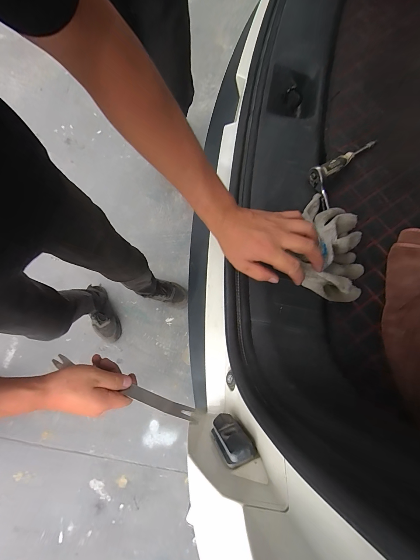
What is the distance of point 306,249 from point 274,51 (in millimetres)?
517

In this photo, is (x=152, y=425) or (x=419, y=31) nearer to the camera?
(x=419, y=31)

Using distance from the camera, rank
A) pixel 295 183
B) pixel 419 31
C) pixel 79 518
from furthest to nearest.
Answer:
pixel 79 518
pixel 419 31
pixel 295 183

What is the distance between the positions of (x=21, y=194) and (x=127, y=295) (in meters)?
0.751

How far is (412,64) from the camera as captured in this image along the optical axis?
0.531m

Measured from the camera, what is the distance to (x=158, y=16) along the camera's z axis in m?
0.668

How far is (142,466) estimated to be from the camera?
3.223ft

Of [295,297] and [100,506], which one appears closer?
[295,297]

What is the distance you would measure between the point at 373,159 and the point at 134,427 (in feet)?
3.807

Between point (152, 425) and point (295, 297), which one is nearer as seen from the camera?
point (295, 297)

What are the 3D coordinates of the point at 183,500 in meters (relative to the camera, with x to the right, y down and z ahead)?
(-0.100, 0.837, 0.946)

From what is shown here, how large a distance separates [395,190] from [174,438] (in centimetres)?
107.6

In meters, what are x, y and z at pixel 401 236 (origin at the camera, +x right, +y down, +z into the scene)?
(0.323, -0.074, 0.423)

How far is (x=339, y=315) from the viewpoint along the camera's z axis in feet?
1.318

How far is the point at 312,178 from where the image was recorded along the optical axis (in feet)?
1.383

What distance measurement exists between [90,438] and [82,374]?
0.890 metres

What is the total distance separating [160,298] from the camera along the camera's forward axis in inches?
42.21

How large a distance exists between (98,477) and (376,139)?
1.373 meters

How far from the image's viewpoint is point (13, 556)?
0.909 meters

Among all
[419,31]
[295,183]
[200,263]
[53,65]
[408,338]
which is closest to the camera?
[408,338]

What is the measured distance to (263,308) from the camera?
38.3 cm

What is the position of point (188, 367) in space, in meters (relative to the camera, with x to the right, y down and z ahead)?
(-0.092, 0.373, 1.070)

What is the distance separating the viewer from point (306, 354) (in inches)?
14.04
